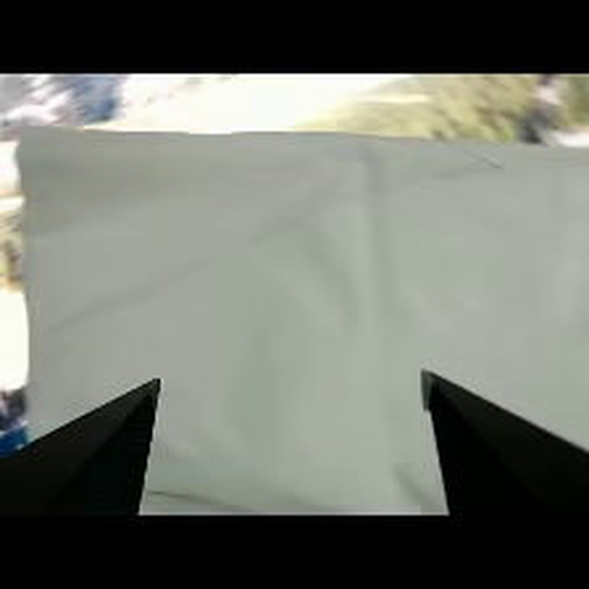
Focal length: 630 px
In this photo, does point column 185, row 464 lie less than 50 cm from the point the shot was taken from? Yes
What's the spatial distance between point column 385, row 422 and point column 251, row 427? 6.8 cm
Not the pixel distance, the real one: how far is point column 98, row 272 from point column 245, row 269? 7.5 cm
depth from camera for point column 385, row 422 32.2 cm
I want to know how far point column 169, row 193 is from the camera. 32.6 cm
